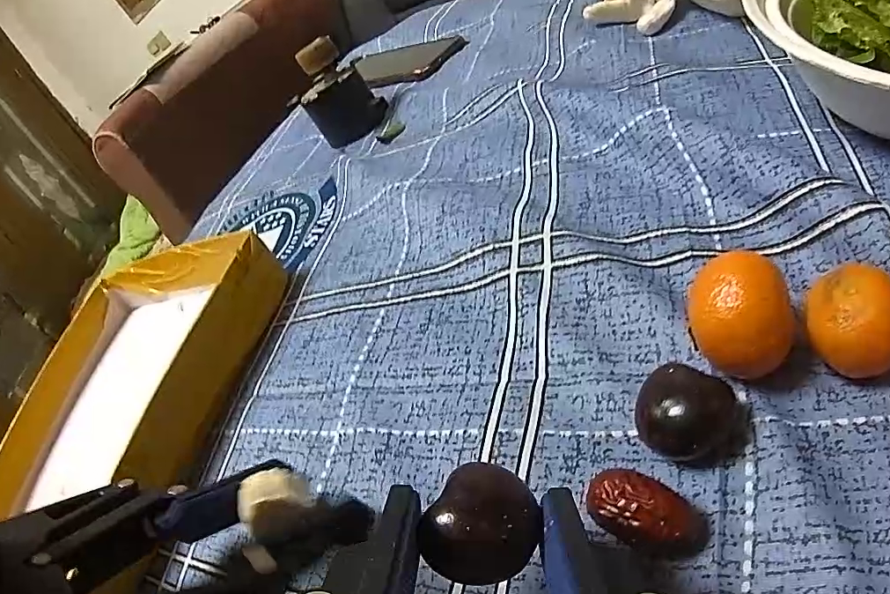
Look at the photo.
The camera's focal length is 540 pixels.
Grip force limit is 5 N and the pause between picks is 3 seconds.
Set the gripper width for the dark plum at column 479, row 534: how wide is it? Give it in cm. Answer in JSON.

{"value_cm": 2.4}

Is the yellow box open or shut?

The yellow box is open at the top.

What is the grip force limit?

The grip force limit is 5 N.

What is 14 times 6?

84

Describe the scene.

A gripper is working over a surface covered with a blue cloth patterned with white lines. Two orange citrus fruits, dark round fruits and a wrinkled red fruit are in the foreground, with a yellow box on the left. A bowl of greens and a dark flat device are further back.

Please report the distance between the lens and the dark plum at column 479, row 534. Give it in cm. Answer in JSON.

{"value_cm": 10.8}

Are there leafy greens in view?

Yes, in a white bowl.

